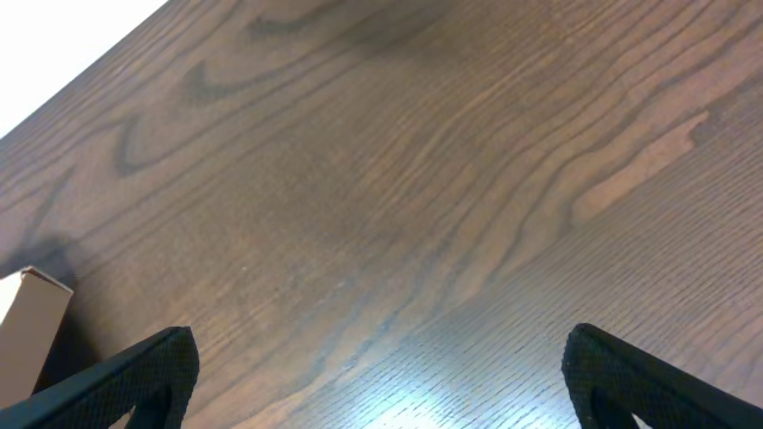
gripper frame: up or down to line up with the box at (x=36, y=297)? down
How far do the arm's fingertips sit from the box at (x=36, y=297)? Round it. 34 centimetres
